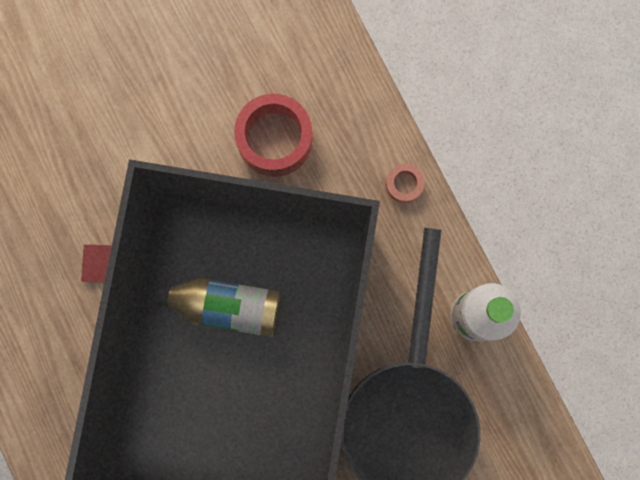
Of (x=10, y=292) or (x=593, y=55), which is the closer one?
(x=10, y=292)

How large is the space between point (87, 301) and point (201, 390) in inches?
7.70

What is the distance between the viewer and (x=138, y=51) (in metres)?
1.235

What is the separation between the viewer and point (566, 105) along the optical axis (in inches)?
86.36

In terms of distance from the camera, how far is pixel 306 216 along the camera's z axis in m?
1.194

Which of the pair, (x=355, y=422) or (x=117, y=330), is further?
(x=355, y=422)

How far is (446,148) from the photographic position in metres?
2.178

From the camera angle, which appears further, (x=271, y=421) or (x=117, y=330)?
(x=271, y=421)

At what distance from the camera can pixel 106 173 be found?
1.212m

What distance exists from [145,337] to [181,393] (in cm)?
8.9

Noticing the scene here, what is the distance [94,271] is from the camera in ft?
3.887

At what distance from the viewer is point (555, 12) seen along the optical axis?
2.225 m

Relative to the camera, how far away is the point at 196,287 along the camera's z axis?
113.4 centimetres

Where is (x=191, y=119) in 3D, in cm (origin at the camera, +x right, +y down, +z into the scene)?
(-17.8, -16.7, 122.3)

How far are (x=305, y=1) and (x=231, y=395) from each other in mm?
556

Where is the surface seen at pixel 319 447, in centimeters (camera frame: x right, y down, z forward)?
(-0.1, 27.3, 116.3)

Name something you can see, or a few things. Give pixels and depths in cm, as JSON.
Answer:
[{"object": "pot", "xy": [412, 406], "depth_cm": 116.9}]

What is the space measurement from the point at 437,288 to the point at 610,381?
42.96 inches
